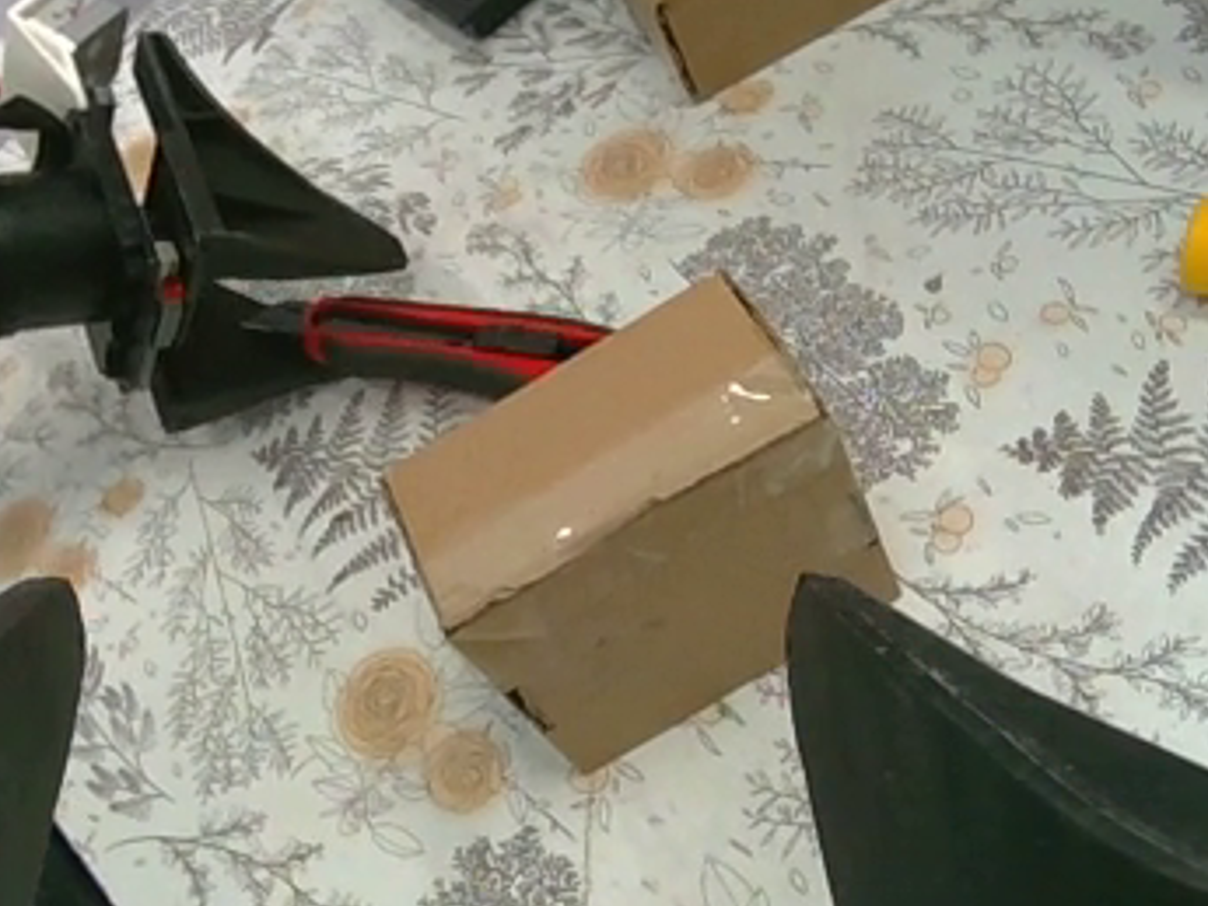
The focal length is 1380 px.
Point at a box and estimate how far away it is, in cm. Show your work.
Position in the image: (611, 536)
Edges: (457, 642), (829, 419)
Apparent size = √((829 − 457)² + (642 − 419)²) = 434 px
True size ≈ 10.7 cm
Distance from the camera = focal length × true size ÷ apparent size = 1380 × 10.7 ÷ 434 = 34.0 cm
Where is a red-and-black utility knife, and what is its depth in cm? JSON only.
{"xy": [470, 348], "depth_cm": 50.3}
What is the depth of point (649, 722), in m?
0.409
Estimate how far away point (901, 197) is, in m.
0.488
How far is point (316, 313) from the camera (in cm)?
53.0
